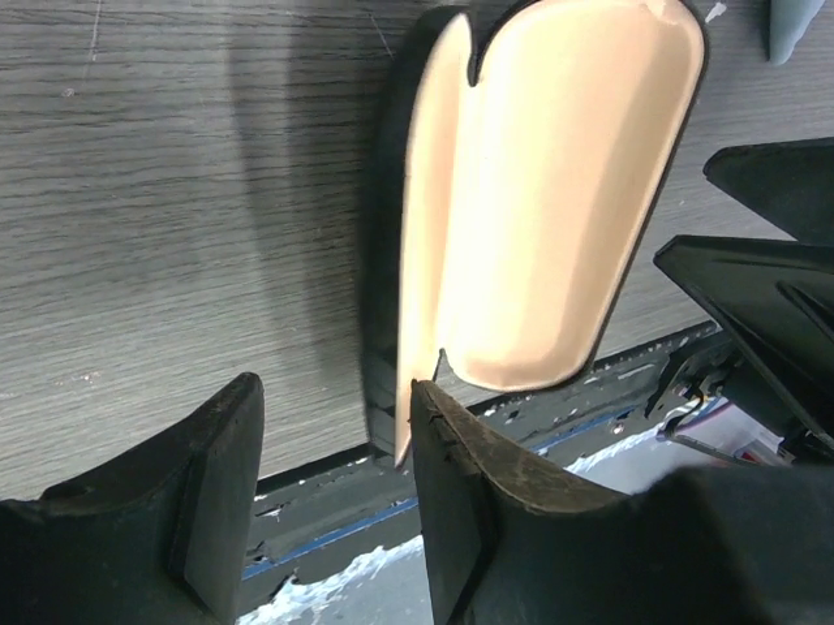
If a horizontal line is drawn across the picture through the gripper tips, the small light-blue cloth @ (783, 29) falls above it.
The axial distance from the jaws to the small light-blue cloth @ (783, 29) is 148 mm.
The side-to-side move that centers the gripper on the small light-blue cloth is 178 mm to the right.
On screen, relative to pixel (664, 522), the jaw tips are higher.
